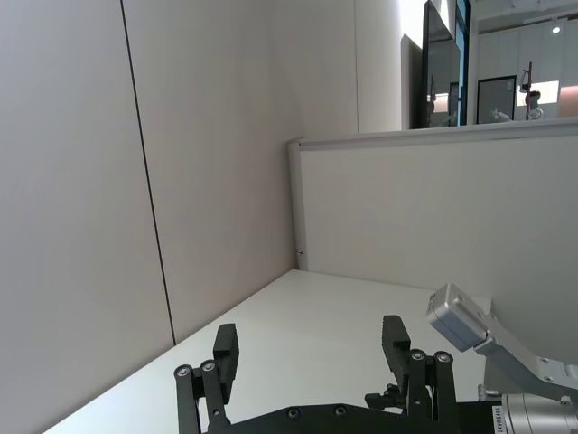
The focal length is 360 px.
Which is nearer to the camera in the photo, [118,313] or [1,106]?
[1,106]

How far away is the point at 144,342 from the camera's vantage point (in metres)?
0.599

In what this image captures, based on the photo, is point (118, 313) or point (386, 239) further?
point (386, 239)

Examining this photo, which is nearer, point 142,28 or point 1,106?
point 1,106

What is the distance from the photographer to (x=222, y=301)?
0.764 metres

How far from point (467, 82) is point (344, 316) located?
362.1cm

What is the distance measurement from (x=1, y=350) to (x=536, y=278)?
878mm

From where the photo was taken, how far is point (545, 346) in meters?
0.712

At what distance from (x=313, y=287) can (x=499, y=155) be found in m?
0.491

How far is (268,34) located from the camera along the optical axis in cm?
81.1

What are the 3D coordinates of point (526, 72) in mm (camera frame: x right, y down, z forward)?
(2285, -1345, 3408)

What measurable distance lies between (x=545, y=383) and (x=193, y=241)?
567 mm

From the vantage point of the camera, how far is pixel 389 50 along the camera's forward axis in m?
1.520

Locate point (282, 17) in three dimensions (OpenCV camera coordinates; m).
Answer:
(-0.021, -0.466, 0.849)

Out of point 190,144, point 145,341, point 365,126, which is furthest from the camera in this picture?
point 365,126

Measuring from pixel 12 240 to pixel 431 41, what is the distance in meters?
2.289

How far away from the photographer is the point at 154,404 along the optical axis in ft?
1.655

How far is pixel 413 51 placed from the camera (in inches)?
71.61

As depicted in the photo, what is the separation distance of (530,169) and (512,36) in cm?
359.0

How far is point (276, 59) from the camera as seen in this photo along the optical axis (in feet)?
2.776

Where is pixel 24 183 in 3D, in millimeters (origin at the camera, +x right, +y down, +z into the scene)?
(-327, -35, 434)

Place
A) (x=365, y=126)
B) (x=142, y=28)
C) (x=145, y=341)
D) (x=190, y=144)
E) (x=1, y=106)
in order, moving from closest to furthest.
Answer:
(x=1, y=106)
(x=142, y=28)
(x=145, y=341)
(x=190, y=144)
(x=365, y=126)

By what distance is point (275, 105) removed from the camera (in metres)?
0.857
